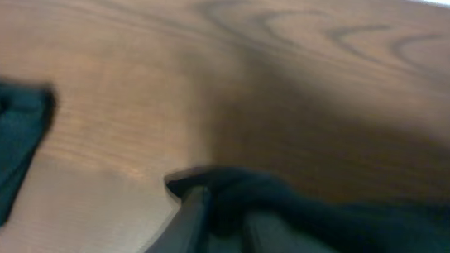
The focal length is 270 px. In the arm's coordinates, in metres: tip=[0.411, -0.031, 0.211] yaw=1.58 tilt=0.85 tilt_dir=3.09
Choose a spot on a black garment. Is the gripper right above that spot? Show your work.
Black garment: at (1, 112)
Going straight down, the gripper lands at: (203, 209)
Gap right in the image ≈ -0.225 m
Gap up in the image ≈ 0.096 m
Image right, in the arm's axes = (cos(yaw), sin(yaw)) = (cos(1.58), sin(1.58)) = (-0.009, 1.000)
Image up, in the arm's axes = (-sin(yaw), cos(yaw)) = (-1.000, -0.009)
Move = gap right × image right + gap up × image up = -0.225 × (-0.009, 1.000) + 0.096 × (-1.000, -0.009) = (-0.094, -0.226) m
New position = tip + move = (0.411, -0.031) + (-0.094, -0.226) = (0.317, -0.257) m
Distance to move = √((-0.094)² + (-0.226)²) = 0.245 m
Lined up (within 0.02 m)? 0.245 ≥ 0.02, so no
